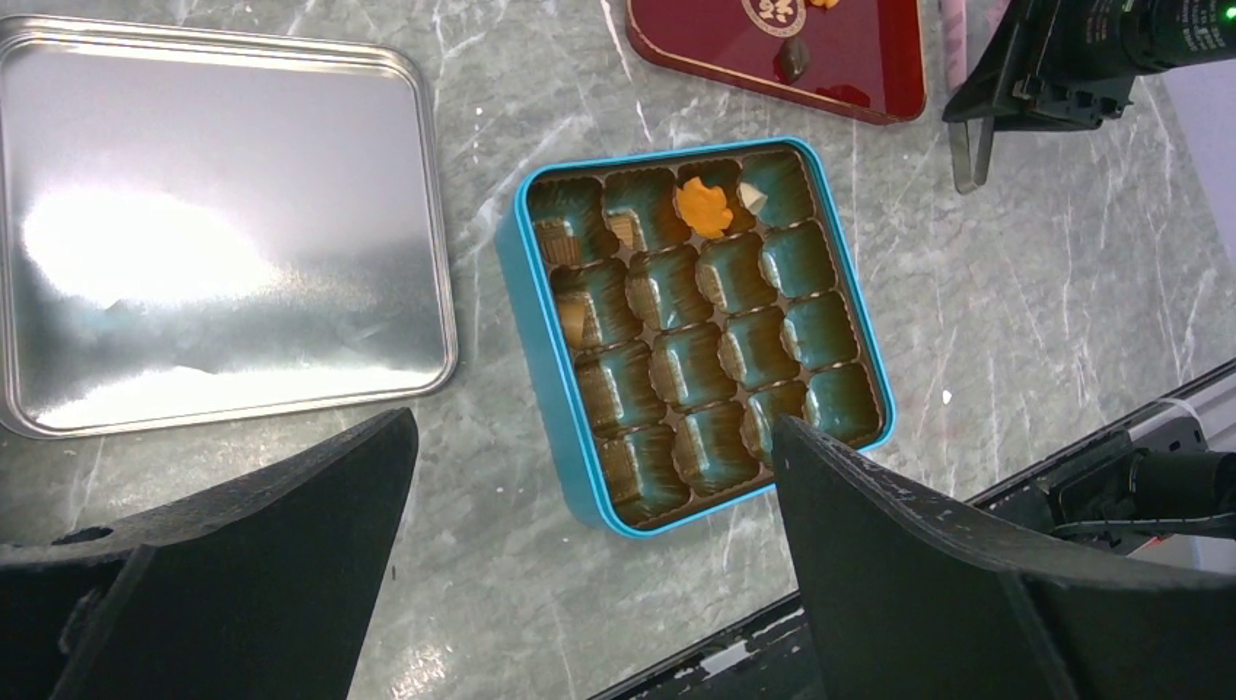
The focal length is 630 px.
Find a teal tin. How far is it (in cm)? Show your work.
Pixel: (646, 460)
Opposite edges: (645, 154), (743, 499)
Span in pixels = √((743 - 645)² + (499 - 154)²) = 359 px
Physical span ≈ 18.5 cm
Distance from the camera = focal length × physical span / span in pixels = 630 × 18.5 / 359 = 32.5 cm
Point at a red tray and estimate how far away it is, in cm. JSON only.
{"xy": [706, 37], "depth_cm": 41.8}
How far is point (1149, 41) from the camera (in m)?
0.347
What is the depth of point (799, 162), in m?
0.368
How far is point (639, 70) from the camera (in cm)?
39.8
